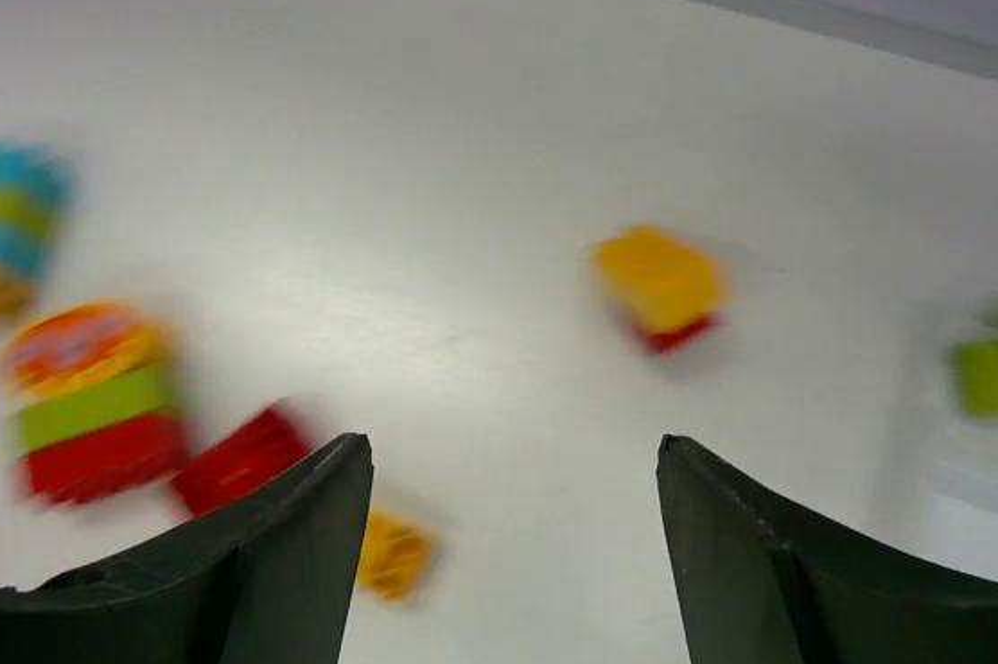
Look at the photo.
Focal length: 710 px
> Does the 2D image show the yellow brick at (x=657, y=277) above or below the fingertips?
Above
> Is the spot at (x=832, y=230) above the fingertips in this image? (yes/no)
Yes
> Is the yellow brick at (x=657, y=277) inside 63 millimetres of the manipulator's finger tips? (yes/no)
No
